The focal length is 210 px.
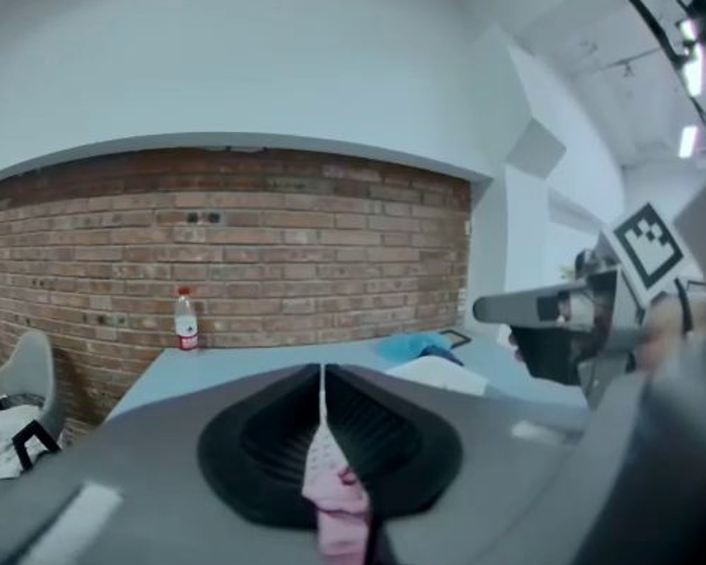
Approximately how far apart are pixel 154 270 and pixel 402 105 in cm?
99.3

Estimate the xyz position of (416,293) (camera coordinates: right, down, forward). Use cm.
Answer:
(26.3, 4.5, 88.5)

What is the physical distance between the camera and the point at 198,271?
0.569 m

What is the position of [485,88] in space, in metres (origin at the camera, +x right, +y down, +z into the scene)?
(0.628, -0.826, 0.674)

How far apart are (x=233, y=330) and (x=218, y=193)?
1.485 feet

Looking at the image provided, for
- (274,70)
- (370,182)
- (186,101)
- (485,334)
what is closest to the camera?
(186,101)

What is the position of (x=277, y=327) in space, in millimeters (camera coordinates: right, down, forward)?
(-252, 157, 697)

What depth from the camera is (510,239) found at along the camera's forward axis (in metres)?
0.792

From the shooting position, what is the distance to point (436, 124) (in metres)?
0.647

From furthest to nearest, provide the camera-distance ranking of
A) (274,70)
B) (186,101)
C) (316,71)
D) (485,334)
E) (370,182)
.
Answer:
(485,334) → (370,182) → (316,71) → (274,70) → (186,101)

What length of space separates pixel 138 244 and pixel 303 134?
628 millimetres

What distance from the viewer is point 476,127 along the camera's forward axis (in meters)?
0.728

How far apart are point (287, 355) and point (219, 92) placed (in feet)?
2.704

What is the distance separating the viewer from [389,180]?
76.0 cm

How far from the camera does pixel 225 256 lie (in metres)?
0.594

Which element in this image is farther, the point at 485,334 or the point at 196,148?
the point at 485,334

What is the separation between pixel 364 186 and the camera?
727 millimetres

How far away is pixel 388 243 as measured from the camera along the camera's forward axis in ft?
2.622

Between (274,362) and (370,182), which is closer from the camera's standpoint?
(274,362)

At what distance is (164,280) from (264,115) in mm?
595

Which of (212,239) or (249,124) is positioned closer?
(249,124)

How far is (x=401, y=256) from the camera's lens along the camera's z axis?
828 millimetres

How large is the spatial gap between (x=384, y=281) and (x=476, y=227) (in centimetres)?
52.3
